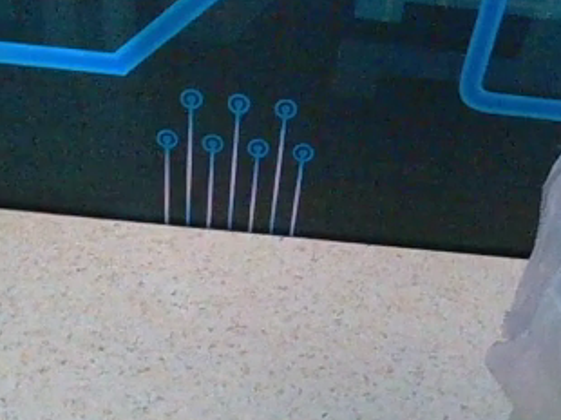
What's the z-distance of the spot at (247, 239) from the camera in mm? No need to be exact. Say it as you would aloud.
Six hundred sixteen millimetres
Work out how far the spot at (15, 419) is from the camera's viewpoint. In mm, please. No need to be exact. Say it as you would aloud.
Four hundred sixty millimetres
How far away does the spot at (151, 227) sit from the point where this was shot in mm? No need to be exact. Say it as you would aloud.
Six hundred sixteen millimetres
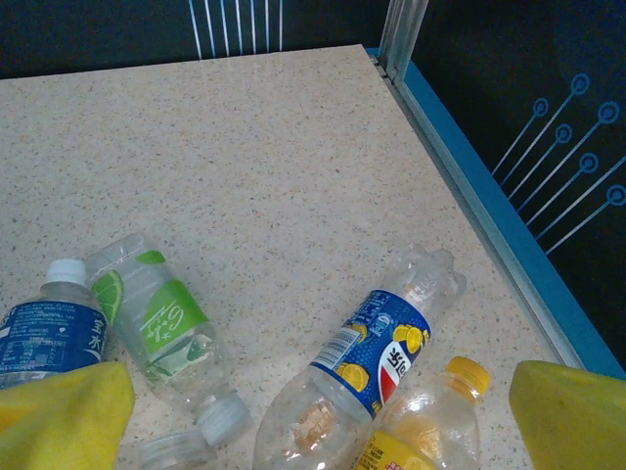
What's the z-distance of the spot at (267, 236) from the camera in mm? No need to be exact. Say it as you would aloud.
Three hundred sixty-six millimetres
Work out how far the spot at (609, 171) is from the camera's viewpoint. In mm, please. No need to be exact. Say it as you would aloud.
Three hundred eleven millimetres
How far away does the spot at (2, 145) sit from the point where this was shot in mm? No need to be exact. Say it as you would aloud.
Three hundred ninety-nine millimetres
